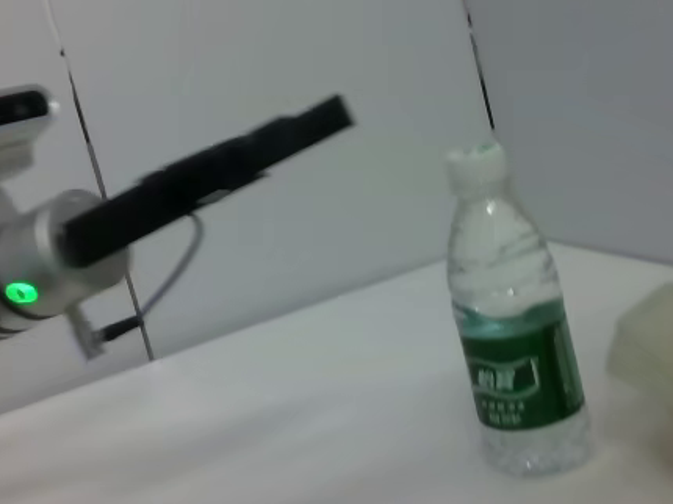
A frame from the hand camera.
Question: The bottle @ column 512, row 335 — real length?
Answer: 180 mm.

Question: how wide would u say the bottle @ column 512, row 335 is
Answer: 59 mm.

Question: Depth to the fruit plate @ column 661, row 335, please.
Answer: 556 mm.

